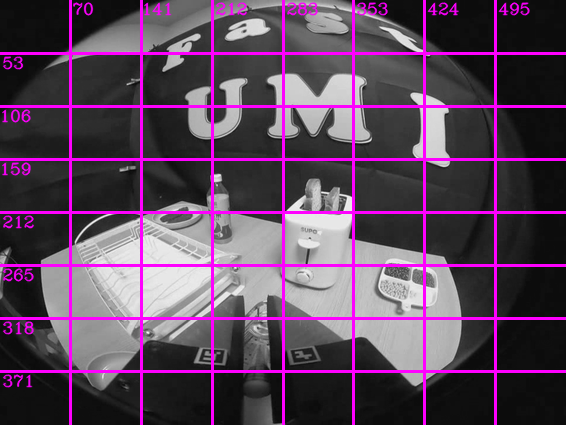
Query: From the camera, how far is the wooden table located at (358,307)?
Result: Approx. 30.0 cm
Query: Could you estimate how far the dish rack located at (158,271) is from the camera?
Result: Approx. 34.7 cm
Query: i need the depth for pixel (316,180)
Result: Approx. 39.8 cm
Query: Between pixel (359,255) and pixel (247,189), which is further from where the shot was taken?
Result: Pixel (247,189)
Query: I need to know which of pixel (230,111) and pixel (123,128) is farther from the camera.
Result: Pixel (123,128)
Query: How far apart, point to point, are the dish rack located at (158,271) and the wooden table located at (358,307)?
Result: Approx. 42.8 cm
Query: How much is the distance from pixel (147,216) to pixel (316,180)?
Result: Approx. 68.2 cm
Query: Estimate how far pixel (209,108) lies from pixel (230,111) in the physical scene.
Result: Approx. 11.5 cm
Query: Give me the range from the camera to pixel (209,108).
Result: Approx. 63.8 cm
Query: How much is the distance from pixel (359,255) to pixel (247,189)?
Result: Approx. 48.8 cm
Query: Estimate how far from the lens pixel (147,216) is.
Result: Approx. 65.5 cm
